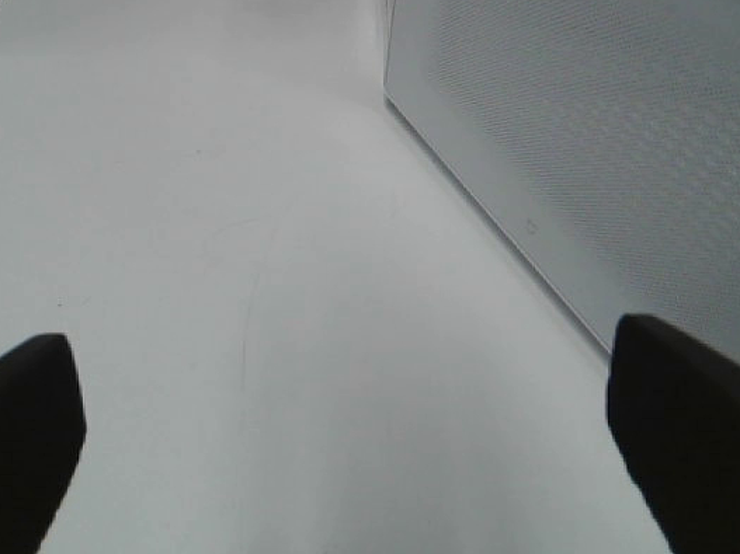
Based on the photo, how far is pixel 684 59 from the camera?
0.293 m

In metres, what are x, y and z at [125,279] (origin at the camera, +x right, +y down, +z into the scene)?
(-0.153, 0.002, 0.432)

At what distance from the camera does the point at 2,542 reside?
0.096 meters

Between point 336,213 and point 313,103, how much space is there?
0.116 m

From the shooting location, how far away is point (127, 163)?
49.0 centimetres

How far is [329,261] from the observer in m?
0.451

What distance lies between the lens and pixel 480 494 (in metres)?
0.371

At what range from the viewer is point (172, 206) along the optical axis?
46.9 cm

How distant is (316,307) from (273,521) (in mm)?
128

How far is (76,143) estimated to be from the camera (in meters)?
0.498

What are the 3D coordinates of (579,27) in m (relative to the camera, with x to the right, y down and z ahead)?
(0.102, -0.122, 0.336)

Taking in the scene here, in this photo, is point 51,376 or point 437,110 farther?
point 437,110

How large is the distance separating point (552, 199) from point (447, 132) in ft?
0.347

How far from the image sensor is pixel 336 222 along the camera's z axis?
47.0cm

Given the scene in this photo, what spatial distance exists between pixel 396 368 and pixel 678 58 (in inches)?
8.60

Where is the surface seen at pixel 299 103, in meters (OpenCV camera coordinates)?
(-0.055, -0.138, 0.539)

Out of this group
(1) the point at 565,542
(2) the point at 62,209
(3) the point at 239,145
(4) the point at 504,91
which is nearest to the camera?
(1) the point at 565,542

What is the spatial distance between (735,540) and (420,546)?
27.9cm

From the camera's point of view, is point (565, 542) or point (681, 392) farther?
point (565, 542)

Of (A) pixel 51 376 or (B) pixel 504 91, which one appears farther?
(B) pixel 504 91

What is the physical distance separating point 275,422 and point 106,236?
17.5 centimetres

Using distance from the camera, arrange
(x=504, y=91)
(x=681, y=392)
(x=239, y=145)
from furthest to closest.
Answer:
1. (x=239, y=145)
2. (x=504, y=91)
3. (x=681, y=392)

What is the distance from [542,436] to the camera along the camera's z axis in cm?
39.1
